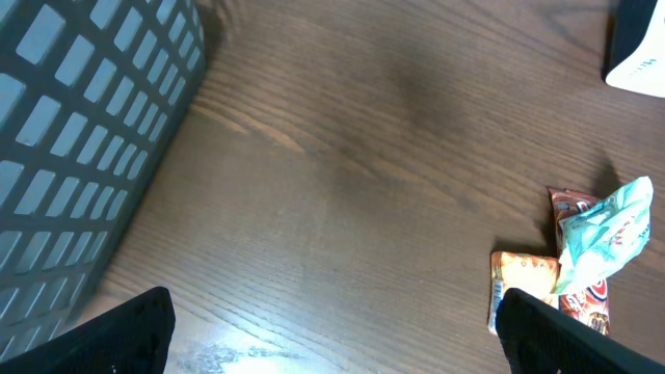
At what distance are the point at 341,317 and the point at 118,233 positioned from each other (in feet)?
0.73

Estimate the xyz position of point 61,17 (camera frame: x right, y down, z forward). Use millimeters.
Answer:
(-129, -81, 158)

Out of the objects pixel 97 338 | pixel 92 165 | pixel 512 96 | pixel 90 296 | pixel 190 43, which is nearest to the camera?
pixel 97 338

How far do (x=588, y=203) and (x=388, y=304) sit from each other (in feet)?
0.73

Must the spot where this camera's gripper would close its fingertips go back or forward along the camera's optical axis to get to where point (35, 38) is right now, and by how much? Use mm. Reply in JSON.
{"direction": "forward", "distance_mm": 55}

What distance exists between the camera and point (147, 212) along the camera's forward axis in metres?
0.33

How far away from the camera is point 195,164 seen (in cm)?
33.9

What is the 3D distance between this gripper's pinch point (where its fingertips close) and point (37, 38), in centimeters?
17.6

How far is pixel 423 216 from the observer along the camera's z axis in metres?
0.34

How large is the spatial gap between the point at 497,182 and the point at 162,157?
34.0 cm

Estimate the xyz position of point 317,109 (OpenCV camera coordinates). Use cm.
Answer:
(-1.8, -8.1, 35.2)

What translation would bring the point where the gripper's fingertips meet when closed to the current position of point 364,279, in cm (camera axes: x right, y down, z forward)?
(2.9, 5.5, 22.9)

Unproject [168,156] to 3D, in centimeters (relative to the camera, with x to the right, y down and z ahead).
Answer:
(-16.7, -3.2, 33.9)

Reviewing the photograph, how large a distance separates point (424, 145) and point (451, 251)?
0.11 meters

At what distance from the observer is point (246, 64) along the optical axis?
1.176 ft

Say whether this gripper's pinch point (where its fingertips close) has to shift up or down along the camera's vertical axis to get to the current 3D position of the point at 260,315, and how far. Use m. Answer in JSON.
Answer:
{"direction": "down", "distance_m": 0.086}

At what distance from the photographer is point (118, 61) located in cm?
20.6

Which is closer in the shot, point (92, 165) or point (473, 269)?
point (92, 165)

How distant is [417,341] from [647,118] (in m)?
0.34

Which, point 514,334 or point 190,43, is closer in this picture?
point 514,334

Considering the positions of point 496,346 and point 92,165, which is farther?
point 496,346

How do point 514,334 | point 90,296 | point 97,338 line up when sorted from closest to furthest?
point 97,338, point 514,334, point 90,296

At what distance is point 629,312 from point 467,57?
301 mm

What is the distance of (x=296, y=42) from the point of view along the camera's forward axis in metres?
0.36

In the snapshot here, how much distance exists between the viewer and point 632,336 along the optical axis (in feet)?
1.05

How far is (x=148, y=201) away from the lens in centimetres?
33.1

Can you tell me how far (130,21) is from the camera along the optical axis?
0.667 feet
